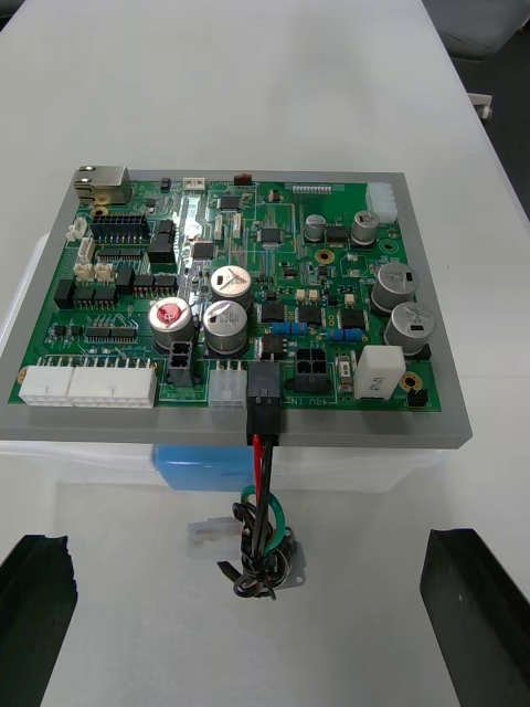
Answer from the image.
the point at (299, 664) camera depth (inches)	10
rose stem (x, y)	can't see any rose stem
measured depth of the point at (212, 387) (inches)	6
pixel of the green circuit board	(237, 287)
